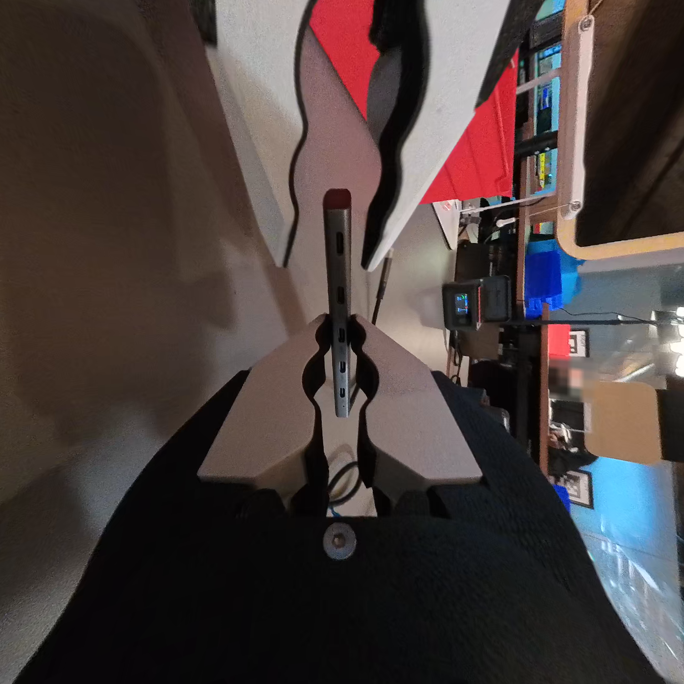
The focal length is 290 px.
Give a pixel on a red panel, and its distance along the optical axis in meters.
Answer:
[470,148], 0.250 meters

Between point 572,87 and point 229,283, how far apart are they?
0.479m

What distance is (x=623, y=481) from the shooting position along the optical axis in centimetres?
278.3

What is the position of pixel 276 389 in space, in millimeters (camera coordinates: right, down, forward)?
(-20, 15, 89)

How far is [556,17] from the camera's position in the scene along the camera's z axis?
1.249 meters

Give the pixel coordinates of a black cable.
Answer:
(344,481)

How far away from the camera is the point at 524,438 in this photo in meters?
1.450

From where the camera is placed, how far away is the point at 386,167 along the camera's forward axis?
0.339 feet

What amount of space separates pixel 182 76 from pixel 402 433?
0.563ft

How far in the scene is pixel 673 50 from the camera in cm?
248.4

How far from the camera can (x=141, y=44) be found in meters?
0.112

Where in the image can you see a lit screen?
(462,304)

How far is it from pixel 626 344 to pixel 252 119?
4217mm

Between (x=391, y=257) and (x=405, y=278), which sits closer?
(x=391, y=257)

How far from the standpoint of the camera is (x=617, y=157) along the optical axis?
2964 millimetres

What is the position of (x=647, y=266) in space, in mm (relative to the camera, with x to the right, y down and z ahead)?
(3228, -795, 3029)

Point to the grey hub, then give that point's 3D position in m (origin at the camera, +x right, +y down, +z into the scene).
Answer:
(336, 259), at (-0.002, -0.029, 0.102)

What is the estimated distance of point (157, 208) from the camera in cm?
11.8

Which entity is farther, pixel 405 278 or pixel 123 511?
pixel 405 278

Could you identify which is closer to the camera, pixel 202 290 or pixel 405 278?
pixel 202 290

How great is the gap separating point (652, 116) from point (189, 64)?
4445 millimetres
